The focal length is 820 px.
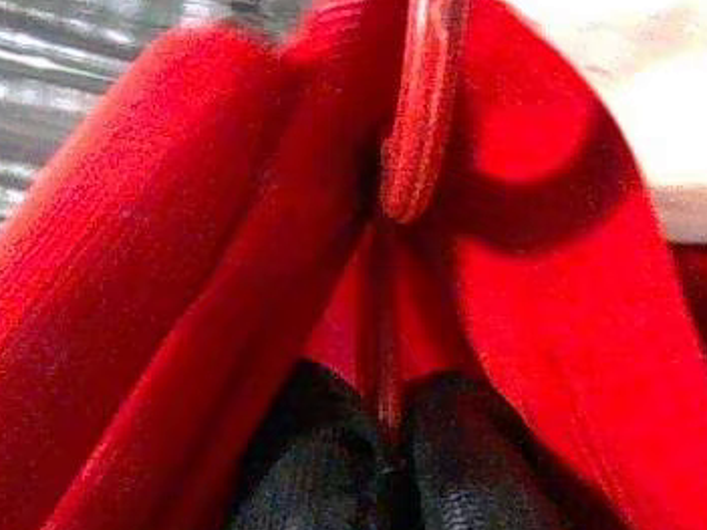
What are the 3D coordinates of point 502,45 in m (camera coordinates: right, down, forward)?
(0.017, -0.025, 0.094)

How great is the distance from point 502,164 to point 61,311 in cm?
5.4

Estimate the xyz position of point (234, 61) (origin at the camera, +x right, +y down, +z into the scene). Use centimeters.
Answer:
(-1.2, -2.0, 8.3)

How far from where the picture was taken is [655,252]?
0.091 m

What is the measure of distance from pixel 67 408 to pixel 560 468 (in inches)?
2.07

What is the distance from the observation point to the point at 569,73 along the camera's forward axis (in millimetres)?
95

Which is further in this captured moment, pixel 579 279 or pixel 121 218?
pixel 579 279

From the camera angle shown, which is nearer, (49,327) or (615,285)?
(49,327)

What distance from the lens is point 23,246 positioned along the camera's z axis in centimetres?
6.9

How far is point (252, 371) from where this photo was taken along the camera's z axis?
79 mm

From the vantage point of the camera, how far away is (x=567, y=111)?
9.5 centimetres

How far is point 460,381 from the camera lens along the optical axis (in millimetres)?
94

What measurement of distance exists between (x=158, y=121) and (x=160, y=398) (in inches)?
1.04

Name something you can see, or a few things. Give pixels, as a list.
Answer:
- red hanger (432, 29)

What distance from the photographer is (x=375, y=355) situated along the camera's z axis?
3.78 inches

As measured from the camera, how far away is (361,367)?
0.312 ft

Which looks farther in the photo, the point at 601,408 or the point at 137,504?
the point at 601,408

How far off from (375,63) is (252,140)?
0.063ft
